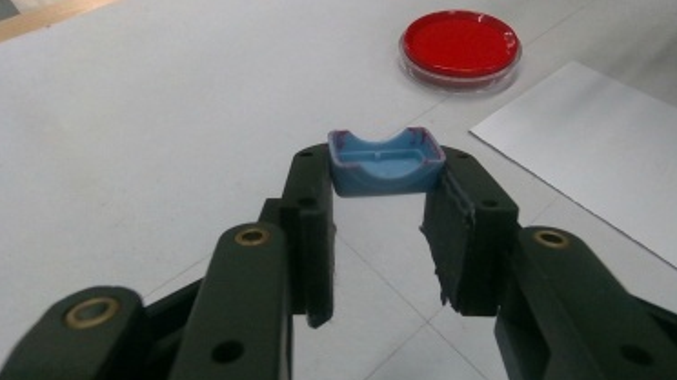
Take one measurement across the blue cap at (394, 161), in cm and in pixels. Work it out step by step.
Physical span ≈ 3.1 cm
Opposite edges: (331, 165), (445, 159)
Span in the image = √((445 − 331)² + (165 − 159)²) = 114 px
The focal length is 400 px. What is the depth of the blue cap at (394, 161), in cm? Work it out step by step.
Distance from the camera = focal length × physical span / span in the image = 400 × 3.1 / 114 = 10.9 cm
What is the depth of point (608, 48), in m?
0.272
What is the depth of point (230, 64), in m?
0.281
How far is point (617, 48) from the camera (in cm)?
27.1
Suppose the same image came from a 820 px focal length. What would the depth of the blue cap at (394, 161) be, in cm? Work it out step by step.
Distance from the camera = focal length × physical span / span in the image = 820 × 3.1 / 114 = 22.3 cm
